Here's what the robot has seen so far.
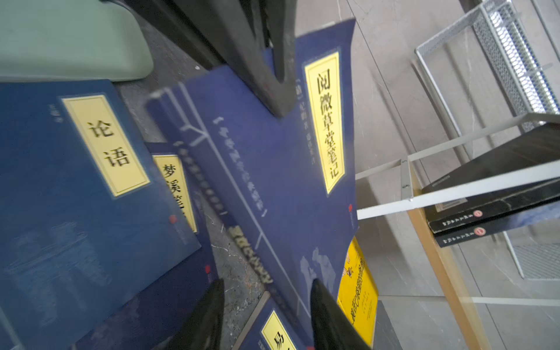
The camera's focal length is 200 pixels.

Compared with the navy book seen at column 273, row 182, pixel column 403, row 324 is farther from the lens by 18.9 inches.
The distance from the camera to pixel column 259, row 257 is 3.6 inches.
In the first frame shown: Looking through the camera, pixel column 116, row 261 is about 6.3 inches away.
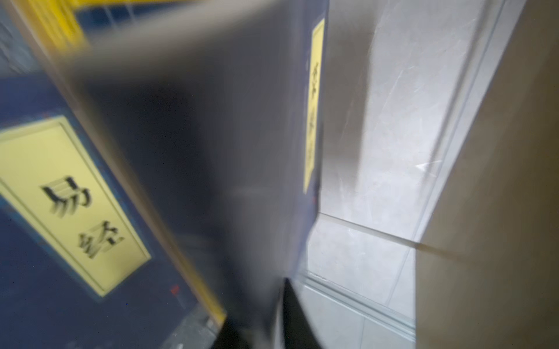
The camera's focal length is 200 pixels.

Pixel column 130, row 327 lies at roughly 5.2 inches from the camera.
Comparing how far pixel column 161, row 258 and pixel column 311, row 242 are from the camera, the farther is pixel column 311, row 242.
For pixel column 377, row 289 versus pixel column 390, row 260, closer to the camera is pixel column 390, row 260.
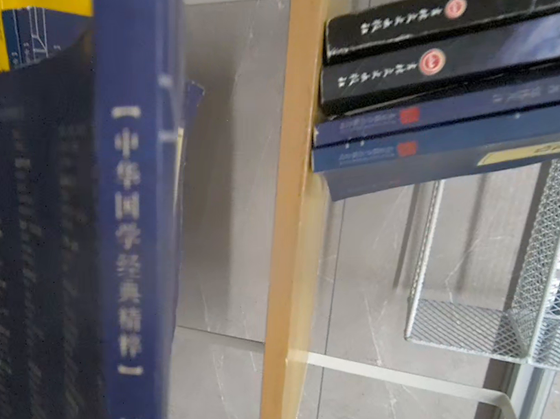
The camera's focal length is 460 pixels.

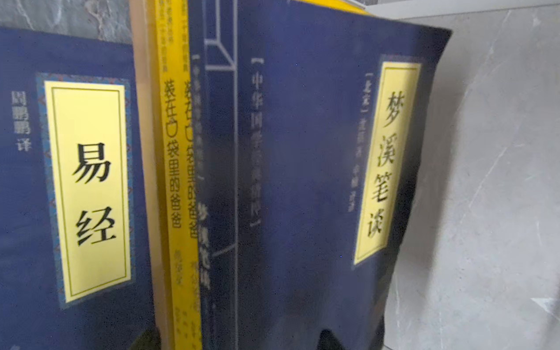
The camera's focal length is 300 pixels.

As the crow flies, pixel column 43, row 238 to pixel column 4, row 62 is 2.6 inches.
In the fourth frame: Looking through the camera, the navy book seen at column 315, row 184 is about 4.7 inches away.
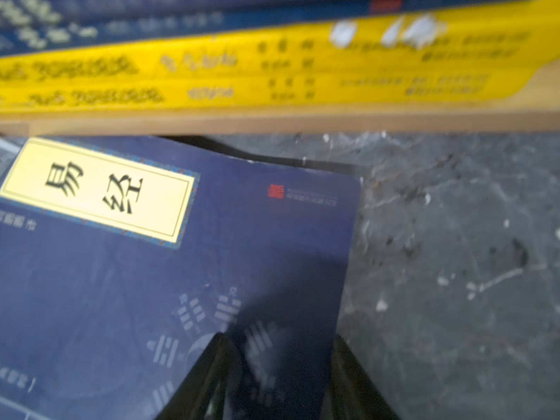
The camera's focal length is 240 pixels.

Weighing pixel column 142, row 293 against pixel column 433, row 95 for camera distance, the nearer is pixel column 433, row 95.
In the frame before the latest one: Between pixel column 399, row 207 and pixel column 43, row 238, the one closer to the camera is pixel column 43, row 238.
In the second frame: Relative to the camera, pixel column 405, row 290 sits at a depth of 19.3 inches.
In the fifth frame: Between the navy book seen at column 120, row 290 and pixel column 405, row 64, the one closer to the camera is pixel column 405, row 64.
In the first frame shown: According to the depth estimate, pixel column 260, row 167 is 3.8 inches from the camera.
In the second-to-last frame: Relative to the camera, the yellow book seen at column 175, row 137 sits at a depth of 4.5 inches.
